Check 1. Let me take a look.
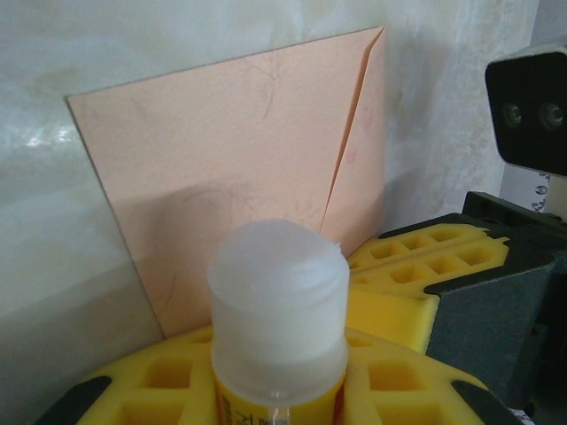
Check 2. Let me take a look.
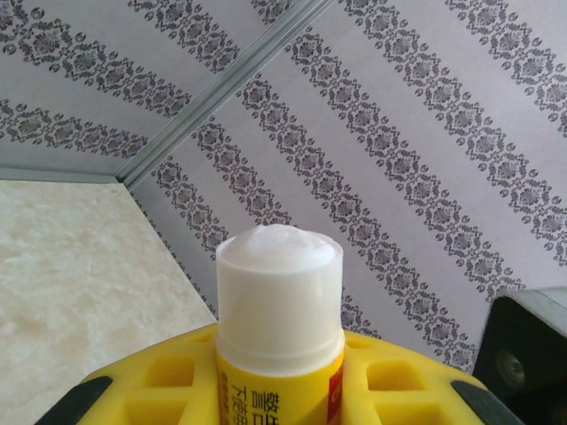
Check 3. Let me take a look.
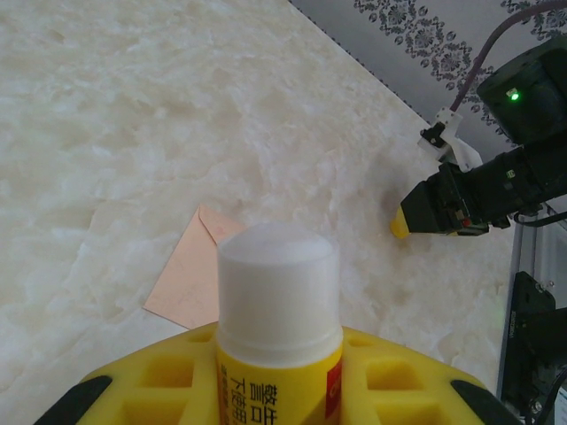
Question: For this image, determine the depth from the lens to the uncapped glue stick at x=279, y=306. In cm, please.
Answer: 5.9 centimeters.

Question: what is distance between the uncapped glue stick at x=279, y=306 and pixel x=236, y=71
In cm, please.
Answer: I'd say 44.5 centimeters.

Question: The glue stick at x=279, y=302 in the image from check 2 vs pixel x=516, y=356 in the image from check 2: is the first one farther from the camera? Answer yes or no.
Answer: no

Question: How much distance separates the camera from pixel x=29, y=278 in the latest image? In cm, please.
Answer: The camera is 25.5 centimeters from pixel x=29, y=278 in the latest image.

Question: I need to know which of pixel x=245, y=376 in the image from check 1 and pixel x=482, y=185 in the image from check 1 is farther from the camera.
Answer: My answer is pixel x=482, y=185 in the image from check 1.

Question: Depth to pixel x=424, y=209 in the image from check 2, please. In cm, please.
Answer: 65.8 centimeters from the camera.

